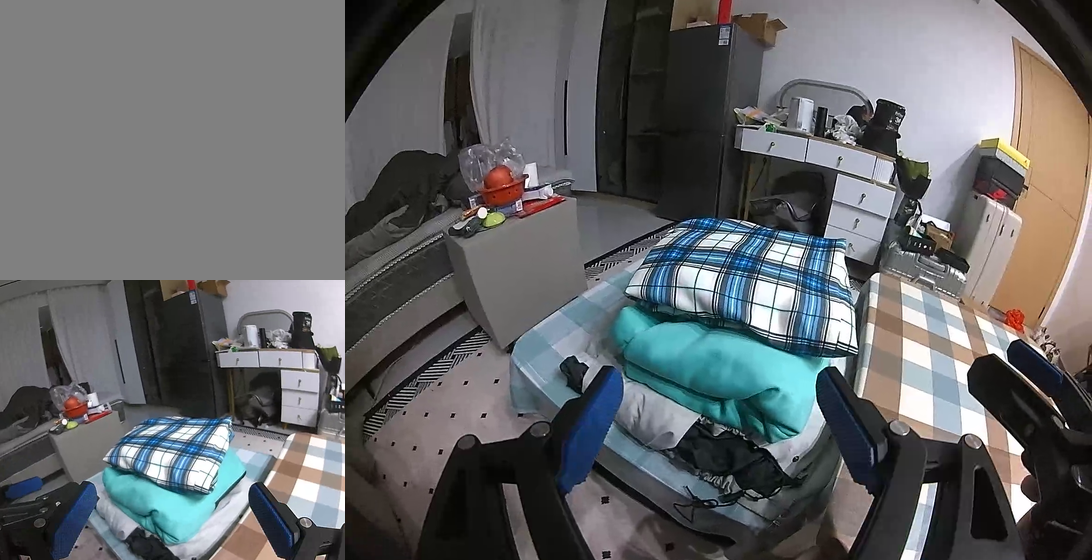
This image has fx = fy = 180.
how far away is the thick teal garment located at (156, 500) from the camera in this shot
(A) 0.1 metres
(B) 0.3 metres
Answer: (B) 0.3 metres
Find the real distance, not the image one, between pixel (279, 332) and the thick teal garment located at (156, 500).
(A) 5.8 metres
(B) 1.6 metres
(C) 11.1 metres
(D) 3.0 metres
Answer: (B) 1.6 metres
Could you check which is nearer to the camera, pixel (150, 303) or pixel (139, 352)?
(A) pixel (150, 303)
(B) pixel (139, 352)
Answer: (A) pixel (150, 303)
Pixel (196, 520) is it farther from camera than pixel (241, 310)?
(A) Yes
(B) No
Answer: (B) No
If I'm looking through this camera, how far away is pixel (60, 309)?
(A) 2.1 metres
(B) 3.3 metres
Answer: (A) 2.1 metres
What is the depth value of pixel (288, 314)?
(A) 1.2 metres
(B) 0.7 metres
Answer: (A) 1.2 metres
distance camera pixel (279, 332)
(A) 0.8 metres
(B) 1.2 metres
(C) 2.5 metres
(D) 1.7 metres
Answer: (B) 1.2 metres
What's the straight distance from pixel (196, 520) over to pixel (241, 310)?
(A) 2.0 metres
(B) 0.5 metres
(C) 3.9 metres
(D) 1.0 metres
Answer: (A) 2.0 metres
